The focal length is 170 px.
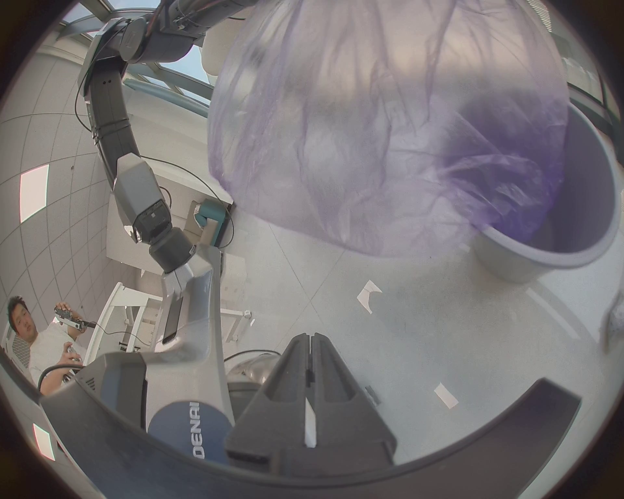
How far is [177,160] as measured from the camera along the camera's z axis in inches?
102.94

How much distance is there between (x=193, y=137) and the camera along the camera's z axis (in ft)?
8.37

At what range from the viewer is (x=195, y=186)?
2.96m

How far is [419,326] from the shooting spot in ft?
1.01

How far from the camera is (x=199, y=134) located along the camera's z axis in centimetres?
257.1

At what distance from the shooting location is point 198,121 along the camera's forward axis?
241.1 cm

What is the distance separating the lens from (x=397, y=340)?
33.7 centimetres

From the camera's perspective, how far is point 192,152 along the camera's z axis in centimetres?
270.4
